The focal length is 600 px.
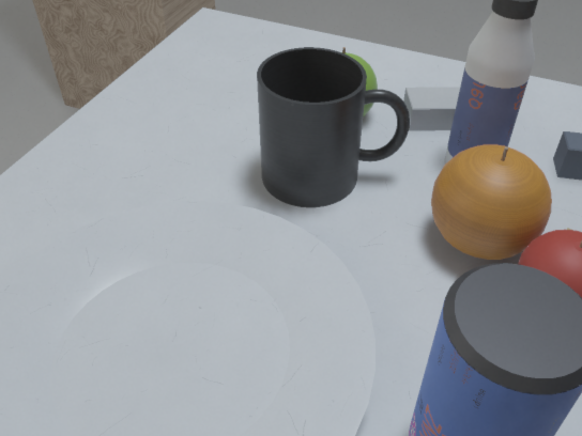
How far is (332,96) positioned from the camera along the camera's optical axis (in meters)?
0.480

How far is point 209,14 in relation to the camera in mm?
706

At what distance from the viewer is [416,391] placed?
35.4 cm

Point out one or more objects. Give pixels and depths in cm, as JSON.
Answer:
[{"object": "block", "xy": [577, 155], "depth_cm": 47.4}, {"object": "mug", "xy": [317, 133], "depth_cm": 41.8}, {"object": "can", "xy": [502, 371], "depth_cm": 22.6}]

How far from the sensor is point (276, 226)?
0.435 metres

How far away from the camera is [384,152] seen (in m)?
0.471

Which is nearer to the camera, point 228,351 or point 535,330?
point 535,330

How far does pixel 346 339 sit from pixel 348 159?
145 mm

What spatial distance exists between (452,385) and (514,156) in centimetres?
20.0

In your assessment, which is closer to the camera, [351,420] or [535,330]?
[535,330]

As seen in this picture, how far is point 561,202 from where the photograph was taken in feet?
1.547

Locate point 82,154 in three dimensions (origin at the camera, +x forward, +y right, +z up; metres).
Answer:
(0.517, -0.175, 0.054)

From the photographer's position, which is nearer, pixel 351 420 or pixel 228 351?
pixel 351 420

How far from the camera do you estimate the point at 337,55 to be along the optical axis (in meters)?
0.453

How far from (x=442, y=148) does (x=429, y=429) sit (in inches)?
11.67

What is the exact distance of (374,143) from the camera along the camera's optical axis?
1.731ft

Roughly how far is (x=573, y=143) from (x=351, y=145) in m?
0.191

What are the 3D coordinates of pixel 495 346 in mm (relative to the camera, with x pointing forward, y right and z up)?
(233, 81, -51)
